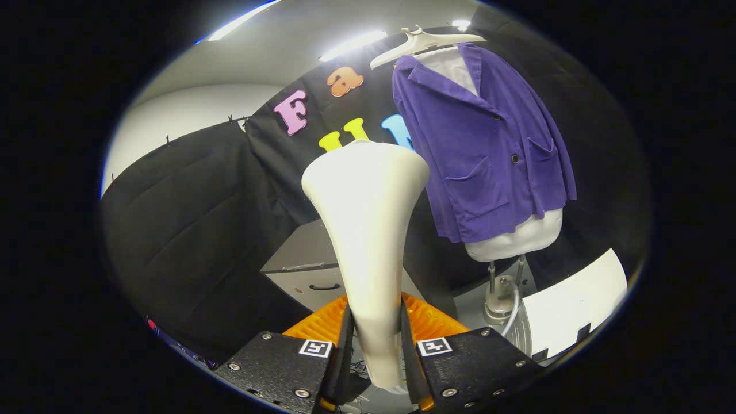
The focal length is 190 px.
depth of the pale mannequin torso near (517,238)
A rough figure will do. 42 centimeters
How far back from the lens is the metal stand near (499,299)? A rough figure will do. 75 centimeters
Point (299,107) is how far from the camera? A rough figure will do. 95 centimeters
